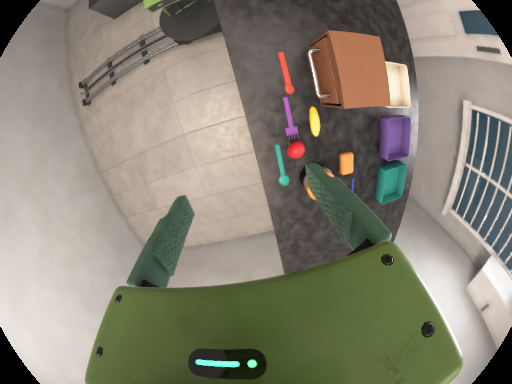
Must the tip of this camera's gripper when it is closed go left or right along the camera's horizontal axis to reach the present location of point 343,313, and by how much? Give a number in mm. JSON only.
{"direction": "right", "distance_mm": 29}

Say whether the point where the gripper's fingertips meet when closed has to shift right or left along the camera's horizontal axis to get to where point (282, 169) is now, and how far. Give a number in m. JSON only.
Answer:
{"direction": "right", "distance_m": 0.104}

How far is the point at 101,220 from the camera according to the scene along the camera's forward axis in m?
1.366

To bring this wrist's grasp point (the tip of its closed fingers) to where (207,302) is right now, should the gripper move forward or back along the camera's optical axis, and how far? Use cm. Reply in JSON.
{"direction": "back", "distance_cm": 10.5}

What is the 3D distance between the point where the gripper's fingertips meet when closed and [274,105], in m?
0.468

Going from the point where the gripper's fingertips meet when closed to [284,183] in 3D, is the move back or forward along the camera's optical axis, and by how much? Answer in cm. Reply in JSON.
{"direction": "forward", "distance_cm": 49.7}

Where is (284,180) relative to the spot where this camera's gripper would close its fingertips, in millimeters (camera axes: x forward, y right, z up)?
(491, 114, 42)

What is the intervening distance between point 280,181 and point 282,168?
1.98 inches

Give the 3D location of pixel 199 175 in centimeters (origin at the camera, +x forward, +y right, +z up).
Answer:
(157.6, -53.2, 15.5)

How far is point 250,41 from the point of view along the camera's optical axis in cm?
40.3

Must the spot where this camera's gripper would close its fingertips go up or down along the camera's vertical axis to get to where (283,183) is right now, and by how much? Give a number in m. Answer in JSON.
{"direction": "up", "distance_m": 0.031}

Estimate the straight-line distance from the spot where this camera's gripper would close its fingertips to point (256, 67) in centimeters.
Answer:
49.4

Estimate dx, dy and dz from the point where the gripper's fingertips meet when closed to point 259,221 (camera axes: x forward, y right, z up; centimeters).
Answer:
(173.4, 4.6, -32.2)

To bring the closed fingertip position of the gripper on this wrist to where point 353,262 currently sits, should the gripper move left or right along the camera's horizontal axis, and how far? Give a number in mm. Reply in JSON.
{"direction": "right", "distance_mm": 36}

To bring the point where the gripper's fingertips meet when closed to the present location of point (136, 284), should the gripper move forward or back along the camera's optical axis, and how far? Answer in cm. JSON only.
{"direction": "back", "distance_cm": 8.1}

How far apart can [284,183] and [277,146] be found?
143mm

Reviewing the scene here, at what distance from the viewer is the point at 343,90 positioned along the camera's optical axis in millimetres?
354

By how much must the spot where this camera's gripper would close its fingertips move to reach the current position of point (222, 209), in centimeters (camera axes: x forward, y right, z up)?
(163.0, -33.9, -18.2)

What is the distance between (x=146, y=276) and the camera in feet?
0.243
